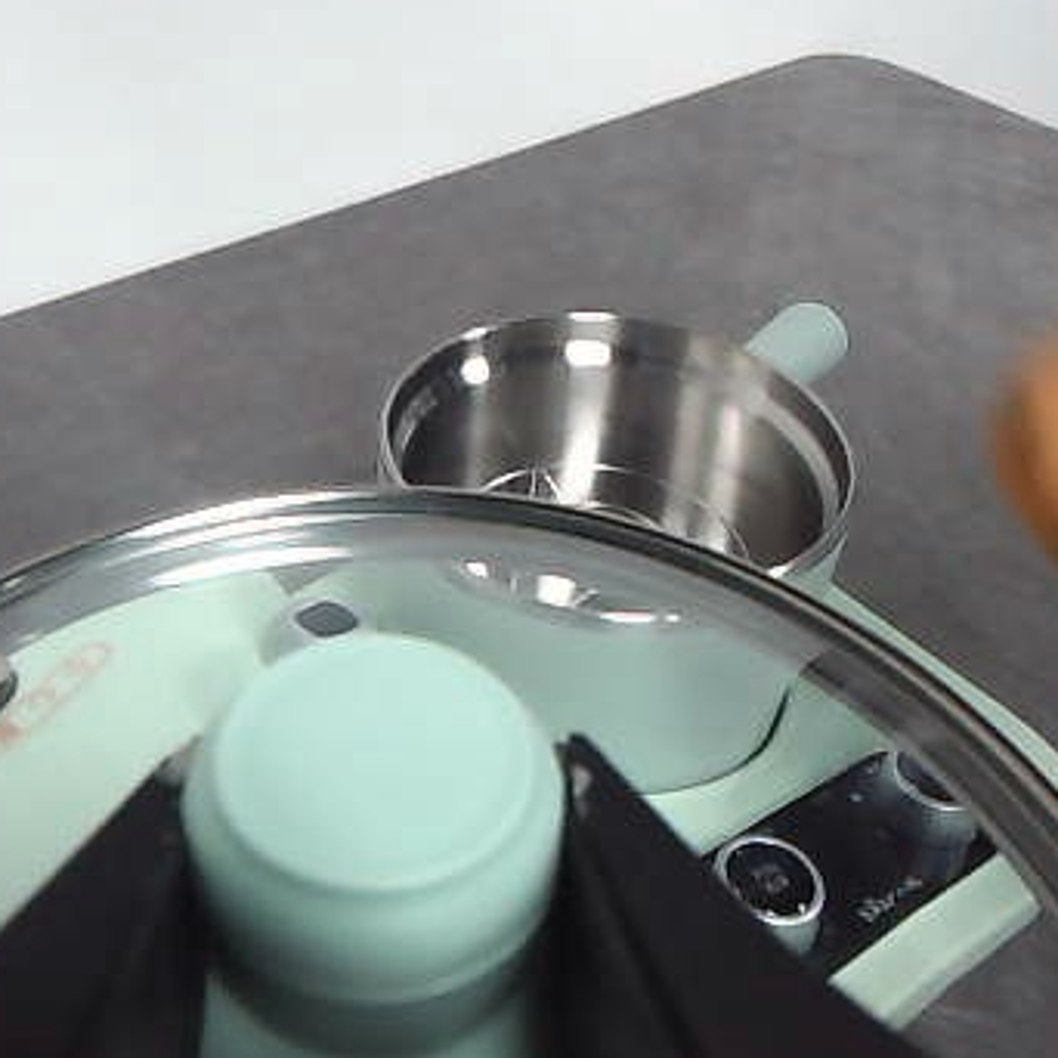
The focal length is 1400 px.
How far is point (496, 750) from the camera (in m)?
0.113
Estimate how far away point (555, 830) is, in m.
0.102
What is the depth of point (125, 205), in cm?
80.6
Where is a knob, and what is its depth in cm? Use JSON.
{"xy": [774, 880], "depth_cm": 40.9}
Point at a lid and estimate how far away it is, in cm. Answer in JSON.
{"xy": [335, 657], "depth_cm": 12.0}
